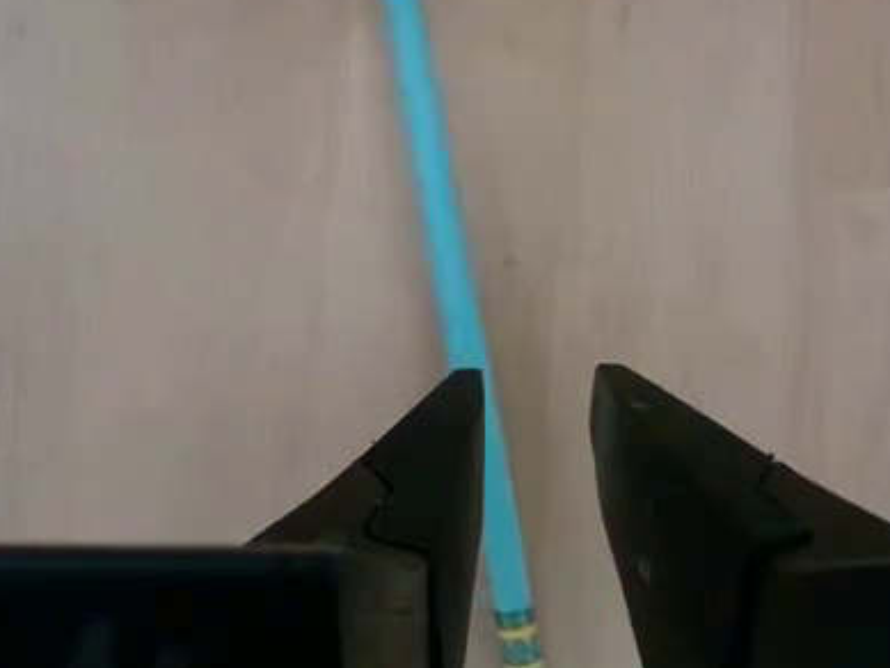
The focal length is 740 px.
Query: How much more must the gripper move forward for its fingers to be level with the light-blue pencil @ column 465, row 348? Answer in m. No need to be exact. Just the number.
Result: 0.04
